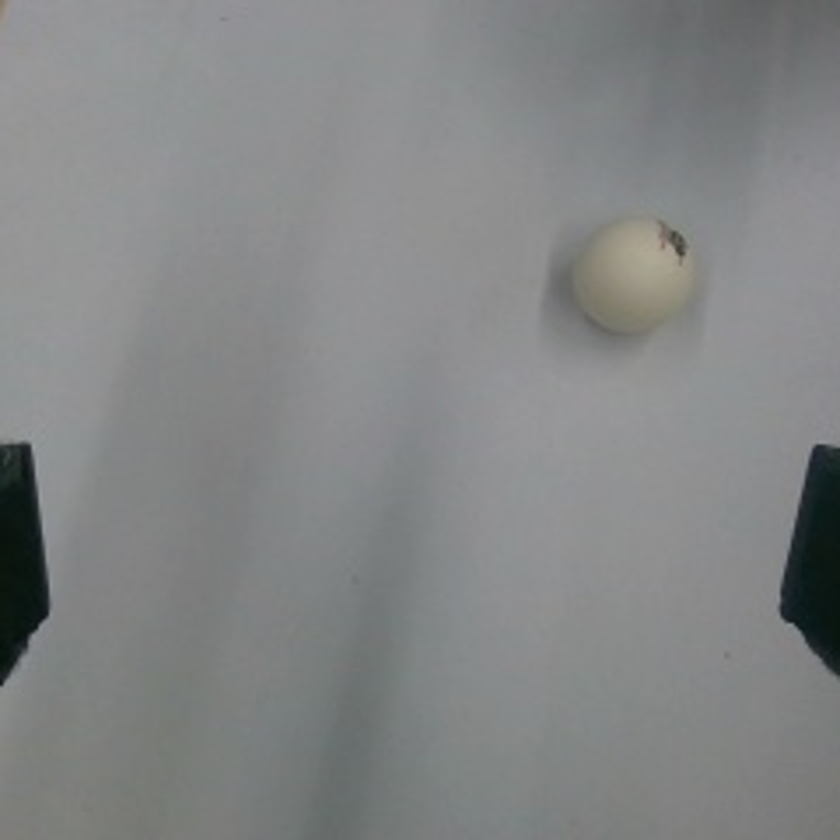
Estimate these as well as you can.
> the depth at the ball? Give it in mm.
254mm
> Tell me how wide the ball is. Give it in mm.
41mm
